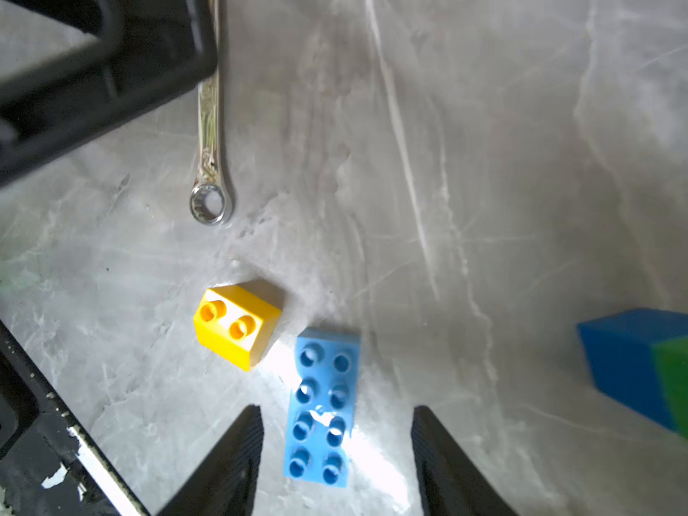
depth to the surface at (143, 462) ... 16.7cm
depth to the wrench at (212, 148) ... 16.1cm
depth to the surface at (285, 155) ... 16.4cm
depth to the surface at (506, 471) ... 15.0cm
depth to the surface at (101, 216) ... 17.4cm
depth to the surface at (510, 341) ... 15.1cm
